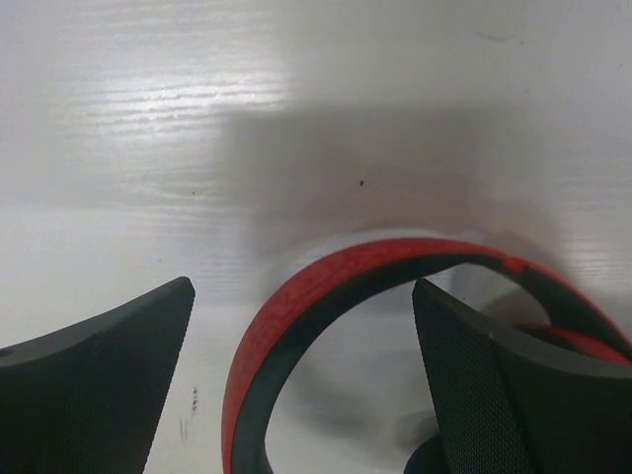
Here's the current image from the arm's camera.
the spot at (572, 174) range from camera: 18 cm
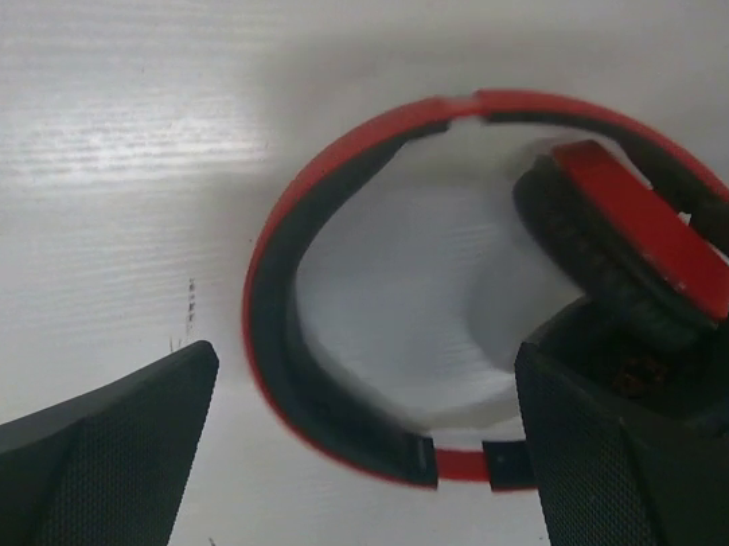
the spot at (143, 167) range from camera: 21 cm
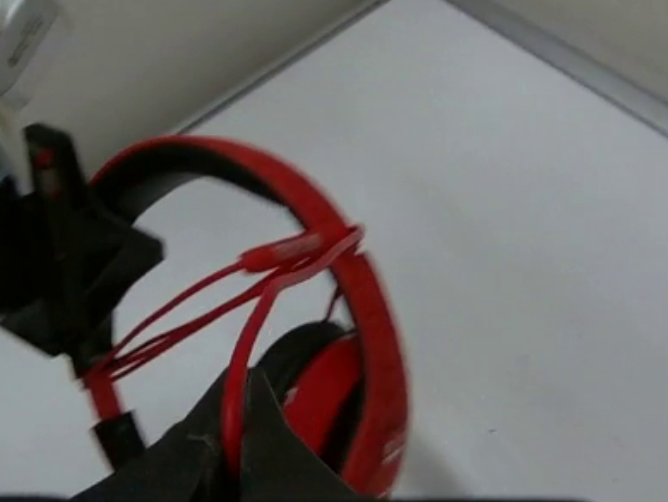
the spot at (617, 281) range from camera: 51 cm
